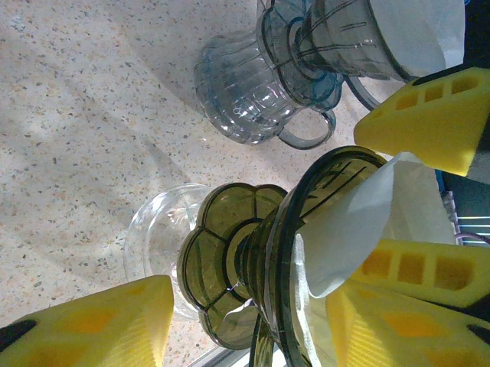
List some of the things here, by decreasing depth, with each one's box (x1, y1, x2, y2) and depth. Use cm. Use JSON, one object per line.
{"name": "clear glass cup", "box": [124, 184, 211, 320], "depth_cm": 24.2}
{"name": "clear glass mug", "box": [194, 27, 343, 149], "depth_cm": 24.0}
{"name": "white paper coffee filter", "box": [370, 0, 466, 76], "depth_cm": 15.6}
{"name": "white paper coffee filter", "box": [291, 153, 456, 366], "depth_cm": 8.7}

